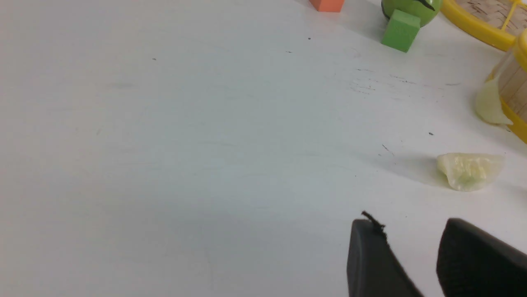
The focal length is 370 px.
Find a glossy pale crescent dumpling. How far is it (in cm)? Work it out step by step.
Position in the image: (471, 169)
Endpoints: (470, 153), (470, 191)
Span in pixels = 191 - 153 = 38 px
Real span ≈ 3.2 cm
Distance from the camera = focal length × real span / span in pixels = 370 × 3.2 / 38 = 31.2 cm
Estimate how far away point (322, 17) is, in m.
0.499
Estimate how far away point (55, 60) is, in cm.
31.7
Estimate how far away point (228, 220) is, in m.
0.240
